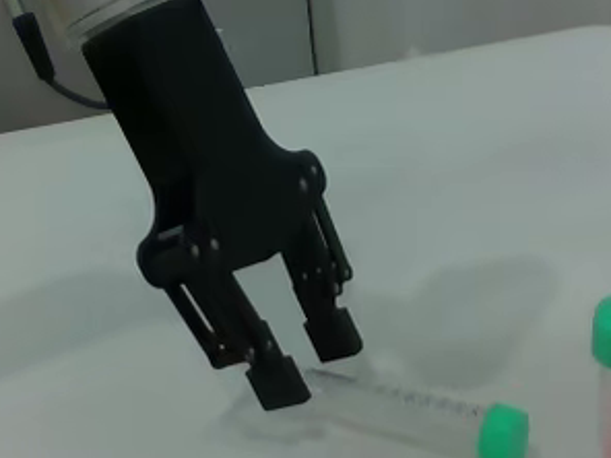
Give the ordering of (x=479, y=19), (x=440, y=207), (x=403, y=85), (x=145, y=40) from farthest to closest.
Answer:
(x=479, y=19)
(x=403, y=85)
(x=440, y=207)
(x=145, y=40)

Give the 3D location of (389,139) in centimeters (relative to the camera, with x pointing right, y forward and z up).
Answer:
(4.5, 67.0, 4.8)

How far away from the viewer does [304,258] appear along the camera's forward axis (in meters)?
0.43

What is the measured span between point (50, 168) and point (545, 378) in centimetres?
31.1

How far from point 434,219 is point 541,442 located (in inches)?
6.73

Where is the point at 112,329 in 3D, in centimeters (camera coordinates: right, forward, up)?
(-8.0, 51.7, -4.2)

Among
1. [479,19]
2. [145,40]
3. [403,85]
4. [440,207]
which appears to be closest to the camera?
[145,40]

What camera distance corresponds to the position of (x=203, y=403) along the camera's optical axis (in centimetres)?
46.7

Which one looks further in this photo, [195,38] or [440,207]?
[440,207]

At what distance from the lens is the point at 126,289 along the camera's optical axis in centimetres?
54.6

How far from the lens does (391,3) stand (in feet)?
4.19

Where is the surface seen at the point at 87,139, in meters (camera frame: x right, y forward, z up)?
(-0.121, 0.694, 0.050)

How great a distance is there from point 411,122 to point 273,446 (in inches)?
11.38

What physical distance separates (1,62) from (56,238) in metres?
0.95

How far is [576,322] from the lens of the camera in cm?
50.2

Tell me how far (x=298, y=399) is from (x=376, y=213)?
178 millimetres

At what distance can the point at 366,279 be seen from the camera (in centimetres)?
54.1

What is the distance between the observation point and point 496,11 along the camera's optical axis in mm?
1052

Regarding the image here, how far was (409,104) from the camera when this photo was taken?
71.1cm

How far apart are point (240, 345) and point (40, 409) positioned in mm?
104

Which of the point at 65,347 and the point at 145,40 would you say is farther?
the point at 65,347

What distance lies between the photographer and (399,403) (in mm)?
459

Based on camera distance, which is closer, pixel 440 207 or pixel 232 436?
pixel 232 436
